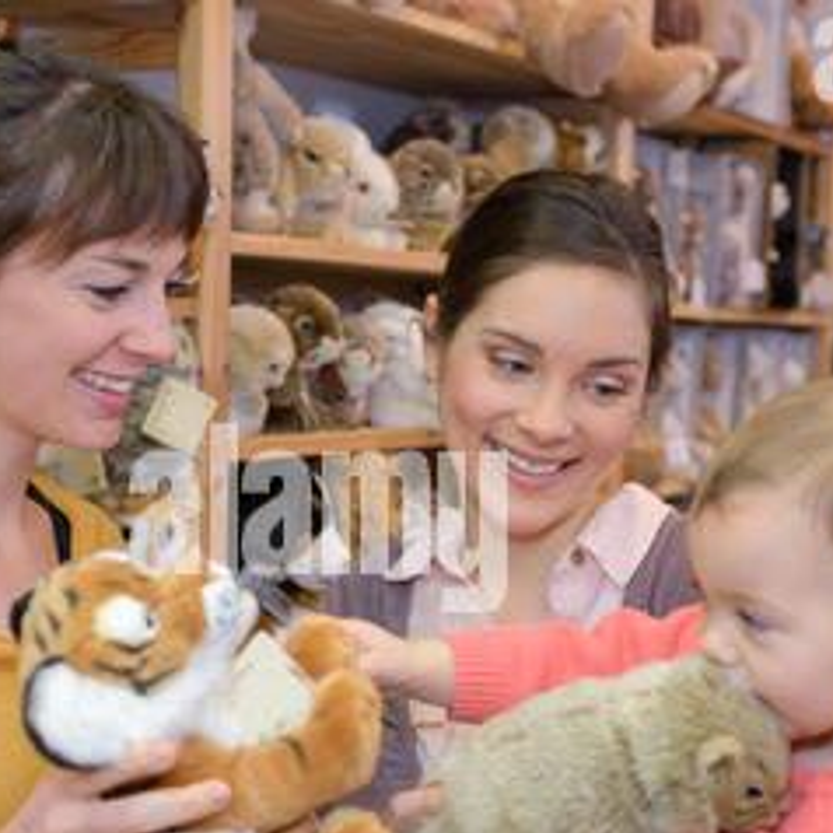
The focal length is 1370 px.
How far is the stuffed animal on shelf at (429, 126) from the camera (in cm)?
247.9
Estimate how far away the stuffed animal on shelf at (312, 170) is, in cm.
208.0
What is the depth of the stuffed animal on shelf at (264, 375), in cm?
193.3
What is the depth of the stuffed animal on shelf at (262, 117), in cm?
190.8
